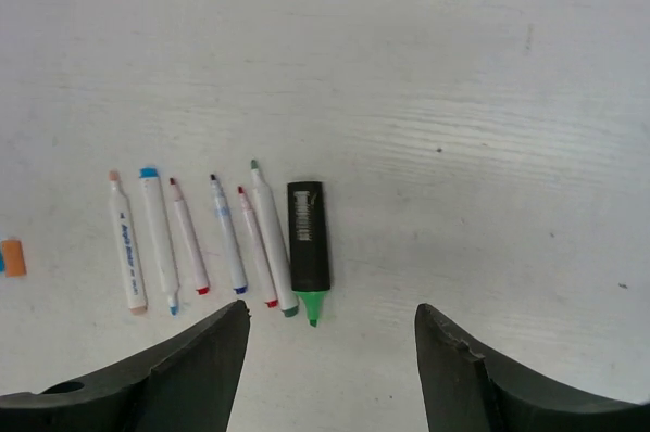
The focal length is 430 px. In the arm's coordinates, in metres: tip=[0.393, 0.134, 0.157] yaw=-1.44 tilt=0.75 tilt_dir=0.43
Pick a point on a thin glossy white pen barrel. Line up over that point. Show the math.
Thin glossy white pen barrel: at (264, 203)
Spot straight below the gripper: (394, 255)
Error right in the picture ~ -0.089 m
Error up in the picture ~ 0.034 m
Picture right, in the arm's axes = (cos(yaw), sin(yaw)) = (cos(-1.44), sin(-1.44)) = (0.130, -0.991)
Picture up, in the arm's axes = (-sin(yaw), cos(yaw)) = (0.991, 0.130)
Move = error right * picture right + error up * picture up = -0.089 * (0.130, -0.991) + 0.034 * (0.991, 0.130) = (0.022, 0.093) m
Target = tip + move = (0.393, 0.134) + (0.022, 0.093) = (0.415, 0.227) m
Distance to move = sqrt(0.022**2 + 0.093**2) = 0.096 m
Lined up already (within 0.02 m)? 0.096 >= 0.02, so no
